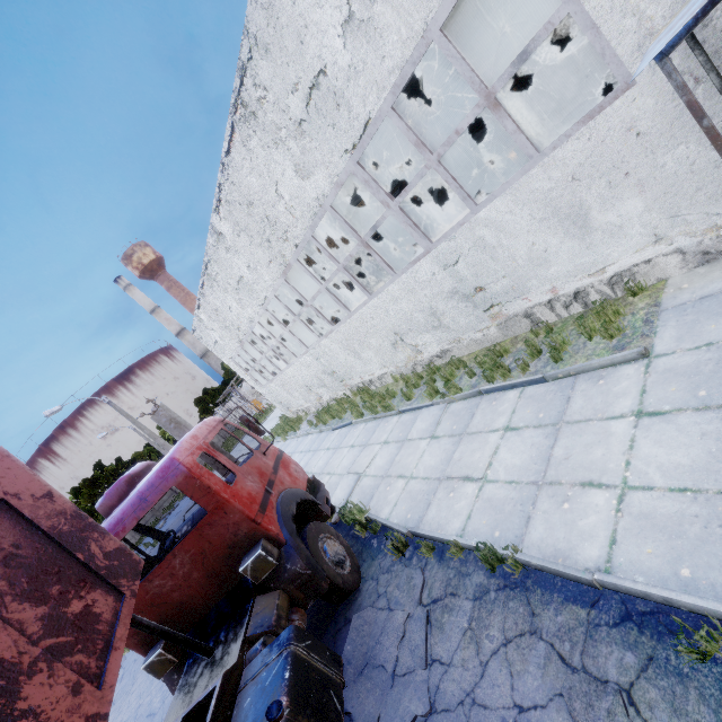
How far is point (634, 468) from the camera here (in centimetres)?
393

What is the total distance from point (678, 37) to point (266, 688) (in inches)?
270

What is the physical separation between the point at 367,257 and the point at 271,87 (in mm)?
12033

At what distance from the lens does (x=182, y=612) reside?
529cm

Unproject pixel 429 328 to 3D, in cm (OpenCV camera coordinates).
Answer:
(182, -86, 962)

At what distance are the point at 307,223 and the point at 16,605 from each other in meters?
8.63

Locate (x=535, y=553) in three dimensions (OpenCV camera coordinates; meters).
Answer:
(1.98, 2.18, 4.10)

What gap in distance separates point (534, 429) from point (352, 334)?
7230 mm

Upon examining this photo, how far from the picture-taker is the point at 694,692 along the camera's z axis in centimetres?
247

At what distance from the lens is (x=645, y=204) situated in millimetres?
5176

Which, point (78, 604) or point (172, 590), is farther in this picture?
point (172, 590)

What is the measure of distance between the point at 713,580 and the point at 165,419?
835 centimetres

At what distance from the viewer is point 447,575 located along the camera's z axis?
481 cm

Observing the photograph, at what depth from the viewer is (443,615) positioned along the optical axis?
4422 mm

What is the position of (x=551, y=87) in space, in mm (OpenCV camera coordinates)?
(7853, -11302, 14914)

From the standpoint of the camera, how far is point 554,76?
51.2 ft

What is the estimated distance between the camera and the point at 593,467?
4.31 meters

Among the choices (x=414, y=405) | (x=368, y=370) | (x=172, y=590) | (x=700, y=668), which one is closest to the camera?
(x=700, y=668)

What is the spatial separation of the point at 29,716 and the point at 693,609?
4481 millimetres

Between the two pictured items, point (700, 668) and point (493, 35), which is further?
point (493, 35)

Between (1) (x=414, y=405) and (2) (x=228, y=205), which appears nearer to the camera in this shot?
(1) (x=414, y=405)

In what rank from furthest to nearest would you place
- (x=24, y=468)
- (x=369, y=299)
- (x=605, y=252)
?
1. (x=369, y=299)
2. (x=605, y=252)
3. (x=24, y=468)

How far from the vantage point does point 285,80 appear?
22.3 feet
